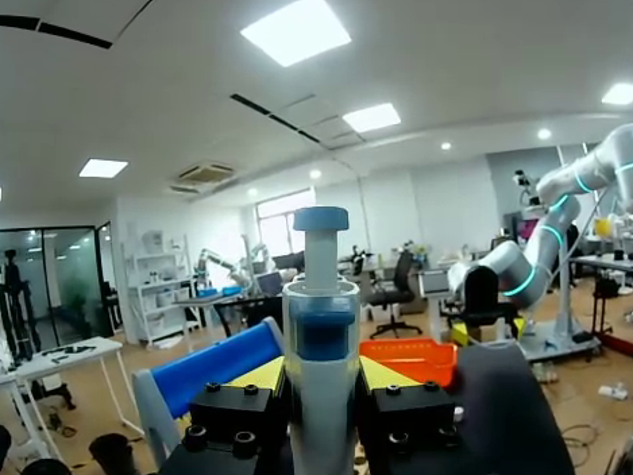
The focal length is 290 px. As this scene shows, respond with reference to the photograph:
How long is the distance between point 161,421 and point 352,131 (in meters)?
3.853

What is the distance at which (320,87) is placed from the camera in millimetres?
2459

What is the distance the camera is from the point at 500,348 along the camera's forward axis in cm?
71.8

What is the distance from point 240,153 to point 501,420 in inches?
158.01

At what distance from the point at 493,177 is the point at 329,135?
11.060ft

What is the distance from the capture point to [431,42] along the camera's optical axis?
1805 millimetres

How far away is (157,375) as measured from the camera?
283 mm

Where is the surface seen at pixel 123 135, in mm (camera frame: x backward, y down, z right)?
(-2431, -1124, -2066)

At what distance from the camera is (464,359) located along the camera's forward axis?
0.715 metres

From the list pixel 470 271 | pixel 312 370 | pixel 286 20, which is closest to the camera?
pixel 312 370

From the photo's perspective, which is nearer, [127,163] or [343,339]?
[343,339]

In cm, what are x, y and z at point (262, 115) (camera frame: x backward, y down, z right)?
(-284.3, -131.4, -57.7)

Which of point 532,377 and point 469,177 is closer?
point 532,377

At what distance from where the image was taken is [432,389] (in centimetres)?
6.7

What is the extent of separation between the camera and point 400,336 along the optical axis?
3058 mm

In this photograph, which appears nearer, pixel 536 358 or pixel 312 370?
pixel 312 370

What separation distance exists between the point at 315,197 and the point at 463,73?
408.2cm

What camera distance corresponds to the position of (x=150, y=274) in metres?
4.276

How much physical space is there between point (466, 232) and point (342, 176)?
103.39 inches

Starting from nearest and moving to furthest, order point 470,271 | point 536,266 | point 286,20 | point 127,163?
point 470,271 → point 536,266 → point 286,20 → point 127,163

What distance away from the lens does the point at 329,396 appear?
7.7cm

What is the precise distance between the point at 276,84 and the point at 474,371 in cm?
255.1

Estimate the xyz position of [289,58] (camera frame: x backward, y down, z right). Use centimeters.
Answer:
(-187.2, -136.6, -20.7)
